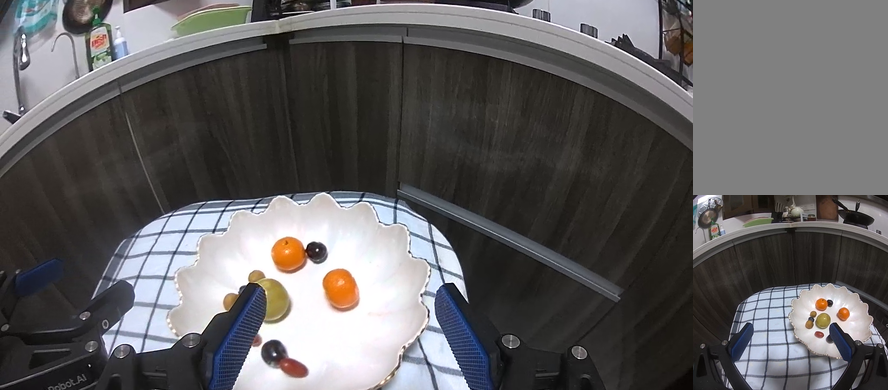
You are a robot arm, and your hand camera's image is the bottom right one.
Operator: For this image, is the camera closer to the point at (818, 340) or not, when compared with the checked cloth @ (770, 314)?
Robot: yes
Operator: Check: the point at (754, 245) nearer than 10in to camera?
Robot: no
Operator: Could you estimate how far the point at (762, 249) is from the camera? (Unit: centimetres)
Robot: Roughly 50.8cm.
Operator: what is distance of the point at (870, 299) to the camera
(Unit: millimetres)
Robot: 438mm, roughly.
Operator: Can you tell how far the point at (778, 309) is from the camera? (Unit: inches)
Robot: 14.4in or so.
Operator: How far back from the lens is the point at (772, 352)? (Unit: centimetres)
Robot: Roughly 22.8cm.
